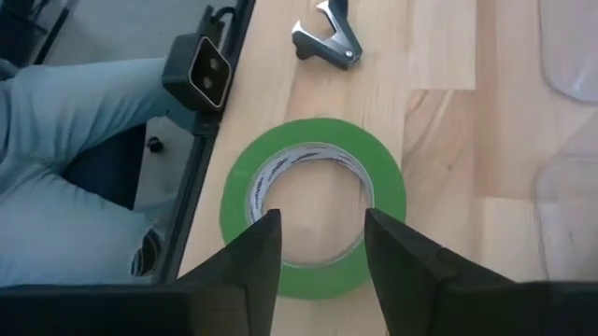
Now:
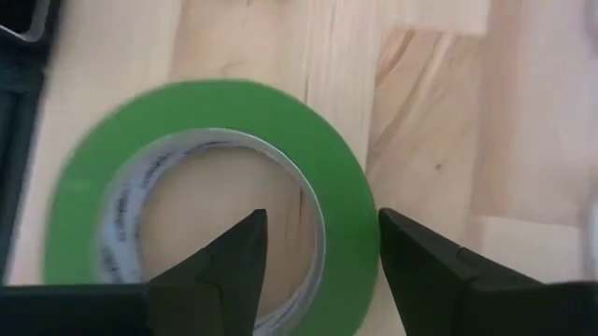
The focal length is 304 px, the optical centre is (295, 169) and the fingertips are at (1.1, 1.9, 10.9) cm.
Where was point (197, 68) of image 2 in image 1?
[301, 115]
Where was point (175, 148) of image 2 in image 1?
[289, 157]
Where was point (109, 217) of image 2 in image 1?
[253, 192]
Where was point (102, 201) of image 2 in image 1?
[250, 183]
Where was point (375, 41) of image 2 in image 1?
[403, 97]
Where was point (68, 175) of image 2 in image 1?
[237, 165]
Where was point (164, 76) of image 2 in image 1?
[282, 120]
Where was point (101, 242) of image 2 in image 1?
[248, 207]
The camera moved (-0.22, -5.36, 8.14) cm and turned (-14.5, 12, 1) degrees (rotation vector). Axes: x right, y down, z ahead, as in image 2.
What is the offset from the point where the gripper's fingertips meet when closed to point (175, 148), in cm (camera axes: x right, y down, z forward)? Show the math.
In image 1: (289, 157)
Lens distortion: small
With the camera's turn undone = (289, 157) rotated by (14.5, -12, -1) degrees = (221, 76)
Disparity in y = 76 - 148 = -72 px
Pixels from centre = 76 - 169 = -93 px
Depth = (focal length * move down - pixels from centre * move ahead) / disparity = (304 * (-5.36) - (-93) * 8.14) / (-72) = (-1629.44 - (-757.02)) / (-72) = -872.42 / (-72) = 12.1 cm
Right of the camera = (x - centre x) * depth / focal length = (175 - 295) * 12.1 / 304 = -4.8 cm
Down from the camera = (y - centre y) * depth / focal length = (148 - 169) * 12.1 / 304 = -0.8 cm
Offset = (right, down, depth) - fingertips = (-4.8, -0.8, 12.1) - (1.1, 1.9, 10.9) = (-5.9, -2.7, 1.2) cm
Would the fingertips close on that exact spot? no
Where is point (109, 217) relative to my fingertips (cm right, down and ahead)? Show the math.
In image 1: (253, 192)
Lens distortion: small
With the camera's turn undone = (253, 192) rotated by (14.5, -12, -1) degrees = (184, 115)
Disparity in y = 115 - 217 = -102 px
Pixels from centre = 115 - 169 = -54 px
Depth = (focal length * move down - pixels from centre * move ahead) / disparity = (304 * (-5.36) - (-54) * 8.14) / (-102) = (-1629.44 - (-439.56)) / (-102) = -1189.88 / (-102) = 11.7 cm
Right of the camera = (x - centre x) * depth / focal length = (109 - 295) * 11.7 / 304 = -7.2 cm
Down from the camera = (y - centre y) * depth / focal length = (217 - 169) * 11.7 / 304 = 1.8 cm
Offset = (right, down, depth) - fingertips = (-7.2, 1.8, 11.7) - (1.1, 1.9, 10.9) = (-8.3, -0.1, 0.8) cm
Would the fingertips close on that exact spot? no
